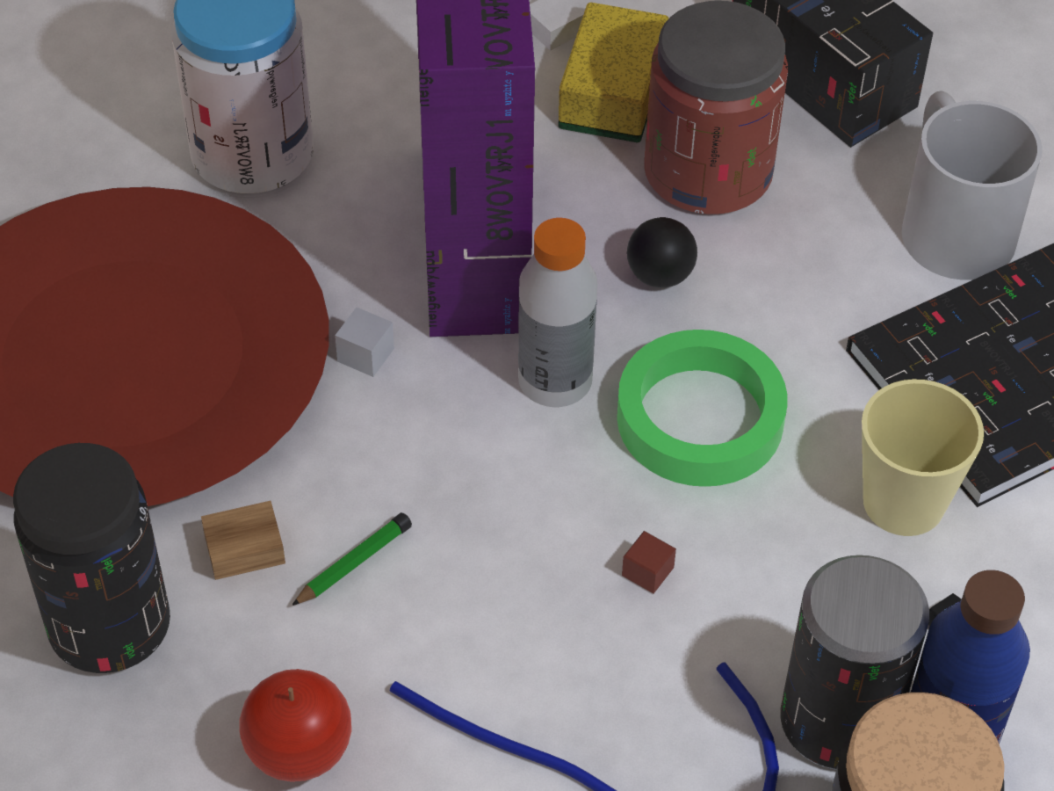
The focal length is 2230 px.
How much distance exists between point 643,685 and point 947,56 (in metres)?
0.56

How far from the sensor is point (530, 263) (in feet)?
4.31

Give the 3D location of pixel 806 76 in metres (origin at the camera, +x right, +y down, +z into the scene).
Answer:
(0.191, -0.218, 1.522)

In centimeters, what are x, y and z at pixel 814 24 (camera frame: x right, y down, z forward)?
(19.3, -24.9, 149.4)

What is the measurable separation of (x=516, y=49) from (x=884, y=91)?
1.170 ft

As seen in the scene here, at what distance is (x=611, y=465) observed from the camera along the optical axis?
135.7 cm

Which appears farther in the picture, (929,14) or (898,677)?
(929,14)

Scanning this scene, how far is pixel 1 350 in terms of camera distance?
1402mm

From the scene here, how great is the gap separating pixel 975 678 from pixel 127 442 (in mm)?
535

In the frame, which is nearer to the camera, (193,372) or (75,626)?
(75,626)

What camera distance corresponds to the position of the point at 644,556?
4.232 feet

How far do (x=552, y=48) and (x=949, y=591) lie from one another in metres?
0.51

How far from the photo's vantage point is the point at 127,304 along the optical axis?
142.6cm

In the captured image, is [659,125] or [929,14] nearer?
[659,125]

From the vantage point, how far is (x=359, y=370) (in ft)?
4.59

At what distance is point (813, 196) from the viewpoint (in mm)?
1495

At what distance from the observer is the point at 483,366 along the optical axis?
55.24 inches
